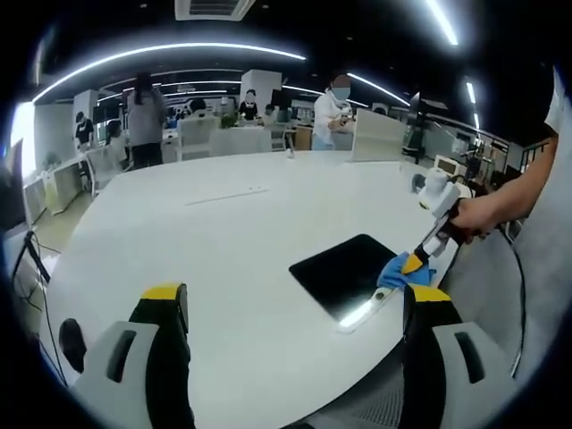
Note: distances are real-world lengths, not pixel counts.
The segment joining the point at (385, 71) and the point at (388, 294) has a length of 209.5 inches.
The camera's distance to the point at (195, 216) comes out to 21.8 inches.
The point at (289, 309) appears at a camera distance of 11.4 inches.
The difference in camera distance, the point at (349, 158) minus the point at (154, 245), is 40.7 inches.
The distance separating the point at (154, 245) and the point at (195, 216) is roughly 7.1 inches.
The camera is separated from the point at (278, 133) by 121.3 inches.
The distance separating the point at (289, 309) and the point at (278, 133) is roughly 126.4 inches.
